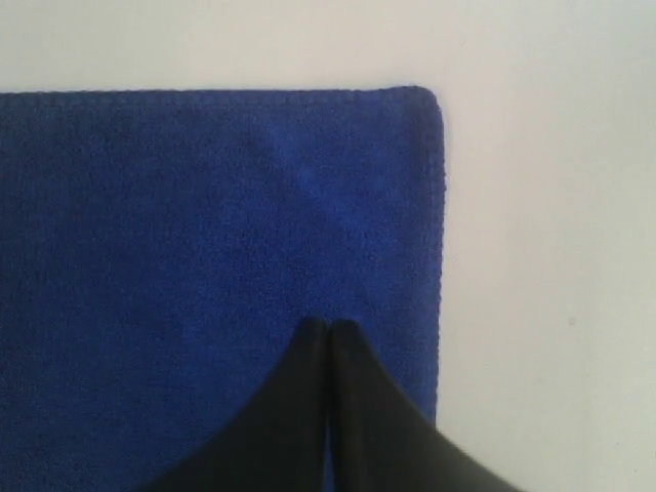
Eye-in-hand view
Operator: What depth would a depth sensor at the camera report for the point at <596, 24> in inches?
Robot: 7.3 inches
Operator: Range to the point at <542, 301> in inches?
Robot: 7.3 inches
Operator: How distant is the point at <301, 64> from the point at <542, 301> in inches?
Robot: 4.8 inches
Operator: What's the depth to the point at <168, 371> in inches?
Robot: 6.7 inches
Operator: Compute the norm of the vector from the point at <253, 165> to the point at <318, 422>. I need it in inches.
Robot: 4.3 inches
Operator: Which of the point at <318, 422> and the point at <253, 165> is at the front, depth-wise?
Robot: The point at <318, 422>
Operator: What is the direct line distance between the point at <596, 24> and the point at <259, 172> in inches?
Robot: 5.3 inches
